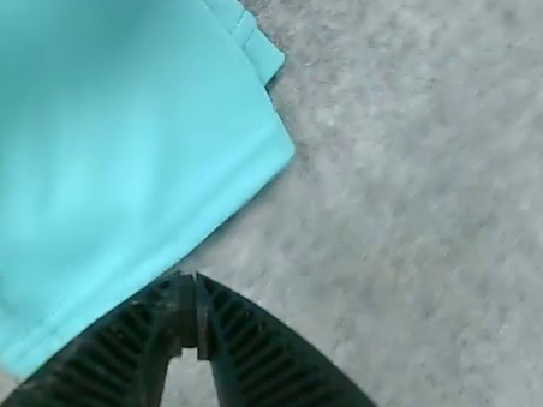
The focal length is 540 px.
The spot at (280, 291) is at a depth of 25.2 cm.
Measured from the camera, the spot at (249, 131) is 23.2 cm away.
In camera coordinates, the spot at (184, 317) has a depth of 12.2 cm.
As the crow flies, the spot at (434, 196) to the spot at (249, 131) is 9.6 cm.
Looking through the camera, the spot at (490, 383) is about 30.0 cm away.
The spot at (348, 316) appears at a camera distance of 26.5 cm.
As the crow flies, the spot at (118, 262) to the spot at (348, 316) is 11.3 cm.
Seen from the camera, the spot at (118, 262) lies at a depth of 22.8 cm.
